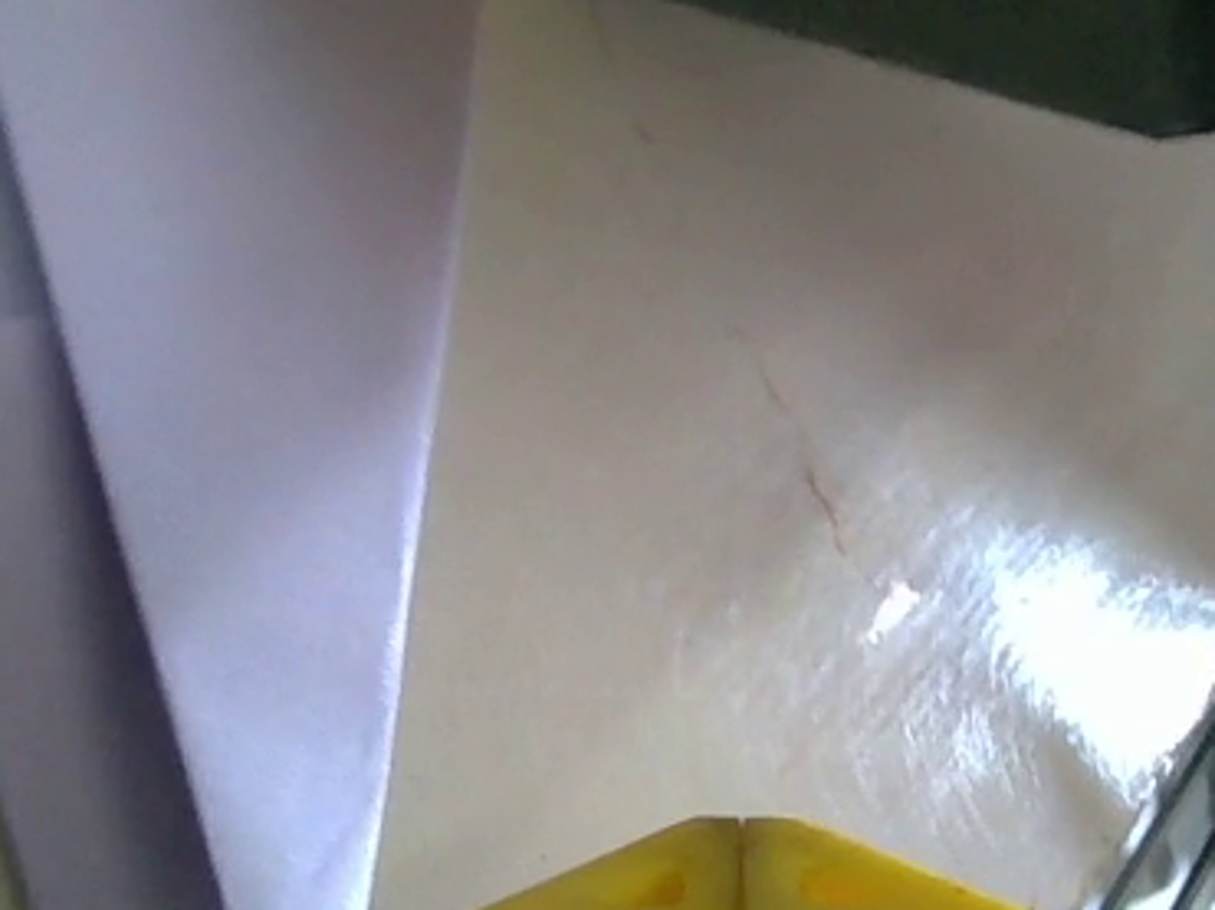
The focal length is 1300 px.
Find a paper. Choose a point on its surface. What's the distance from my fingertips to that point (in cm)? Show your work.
Where the fingertips would meet: at (742, 886), depth ~ 9.4 cm
Paper: at (228, 64), depth ~ 9.5 cm
Ahead = object depth - fingertip depth = 9.5 - 9.4 = 0.1 cm
Right of the fingertips ~ -3.8 cm
Down from the fingertips ~ -6.0 cm
Total distance = sqrt(ahead**2 + right**2 + down**2) = sqrt(0.1**2 + (-3.8)**2 + (-6.0)**2) = 7.1 cm
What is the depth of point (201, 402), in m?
0.098
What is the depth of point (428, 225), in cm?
11.0
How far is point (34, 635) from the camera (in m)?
0.091
